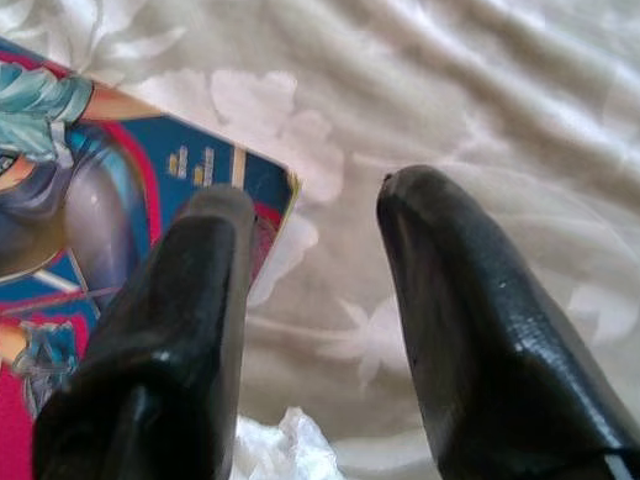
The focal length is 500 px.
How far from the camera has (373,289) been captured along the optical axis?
193 mm

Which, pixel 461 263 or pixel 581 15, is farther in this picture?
pixel 581 15

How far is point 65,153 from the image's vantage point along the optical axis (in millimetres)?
184

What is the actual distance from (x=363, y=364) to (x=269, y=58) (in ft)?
0.453

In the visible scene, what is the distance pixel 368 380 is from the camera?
0.598 feet

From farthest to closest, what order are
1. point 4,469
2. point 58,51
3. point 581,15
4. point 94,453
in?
1. point 581,15
2. point 58,51
3. point 4,469
4. point 94,453

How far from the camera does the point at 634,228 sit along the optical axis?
223mm

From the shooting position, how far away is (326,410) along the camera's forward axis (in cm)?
17.8

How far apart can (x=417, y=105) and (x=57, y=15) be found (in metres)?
0.162

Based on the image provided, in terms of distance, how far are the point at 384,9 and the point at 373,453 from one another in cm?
19.8

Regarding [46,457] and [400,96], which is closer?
[46,457]

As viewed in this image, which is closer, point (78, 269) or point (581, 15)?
point (78, 269)

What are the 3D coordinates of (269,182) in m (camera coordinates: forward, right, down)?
(0.187, -0.019, -0.022)

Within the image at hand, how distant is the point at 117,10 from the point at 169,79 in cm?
4.4

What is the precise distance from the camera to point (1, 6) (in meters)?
0.206

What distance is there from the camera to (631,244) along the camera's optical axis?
22.0 centimetres

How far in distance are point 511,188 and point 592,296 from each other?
0.185 ft

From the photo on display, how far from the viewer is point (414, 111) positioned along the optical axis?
0.734ft

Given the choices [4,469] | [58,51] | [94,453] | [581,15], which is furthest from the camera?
[581,15]

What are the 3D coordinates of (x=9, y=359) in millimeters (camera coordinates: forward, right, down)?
(162, -104, 40)

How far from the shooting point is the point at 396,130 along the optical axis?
8.63 inches

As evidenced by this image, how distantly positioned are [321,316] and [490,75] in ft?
0.467

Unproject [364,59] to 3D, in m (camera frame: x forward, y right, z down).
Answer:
(0.228, 0.020, -0.083)
